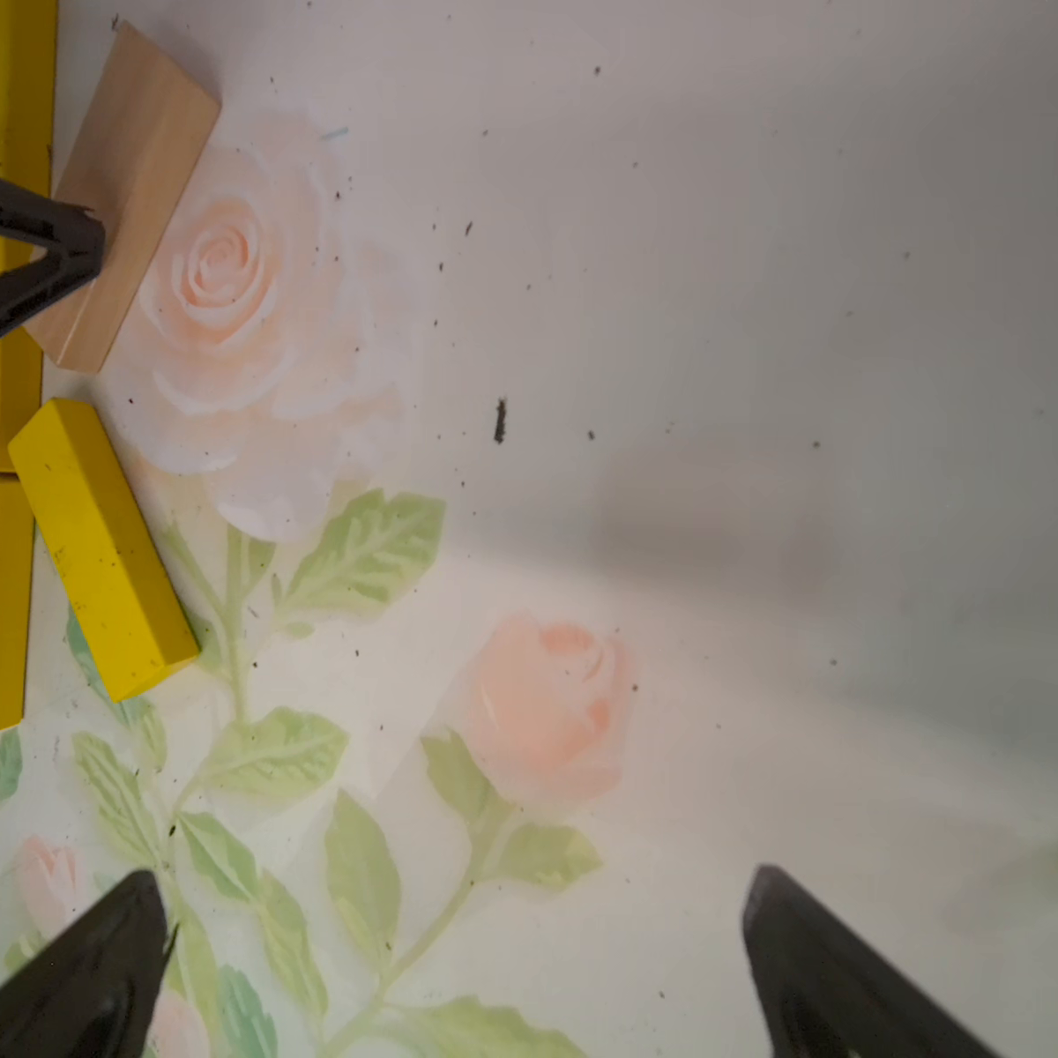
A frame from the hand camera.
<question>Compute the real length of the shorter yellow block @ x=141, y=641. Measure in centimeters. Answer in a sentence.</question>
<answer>A ruler laid along the shorter yellow block @ x=141, y=641 would read about 9.4 centimeters.</answer>
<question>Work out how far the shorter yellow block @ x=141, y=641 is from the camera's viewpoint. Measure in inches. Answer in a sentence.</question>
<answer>The range from the camera to the shorter yellow block @ x=141, y=641 is 7.5 inches.</answer>
